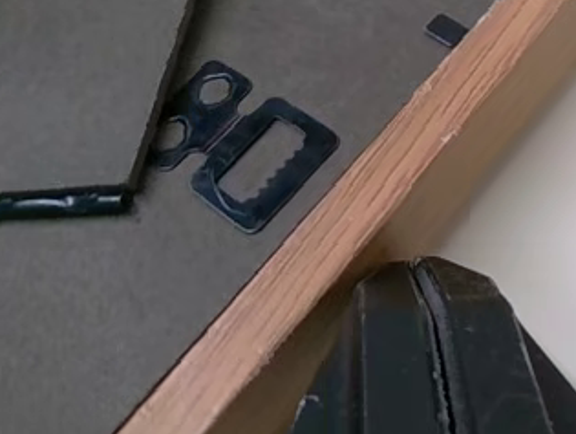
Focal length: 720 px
distance from camera to the spot at pixel <15, 43> = 0.129 m
lens-to-spot at pixel <154, 378> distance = 0.088 m
distance camera to the spot at pixel <575, 94> = 0.123 m
3D dist the spot at pixel <575, 94> to the spot at pixel <154, 378> = 0.086 m
farther one between the spot at pixel <66, 217> and the spot at pixel <361, 279> = the spot at pixel <66, 217>
camera depth of the spot at pixel <452, 26> = 0.103 m
depth to the spot at pixel <196, 292> = 0.093 m
